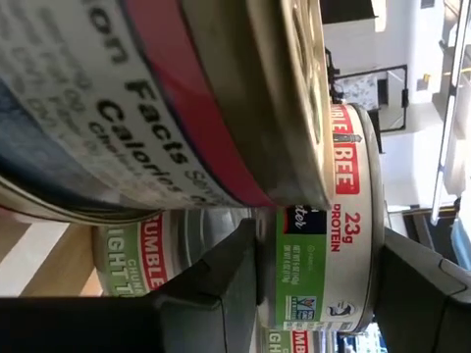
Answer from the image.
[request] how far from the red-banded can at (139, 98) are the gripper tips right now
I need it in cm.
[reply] 8 cm.
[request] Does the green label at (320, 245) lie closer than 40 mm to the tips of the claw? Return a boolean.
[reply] True
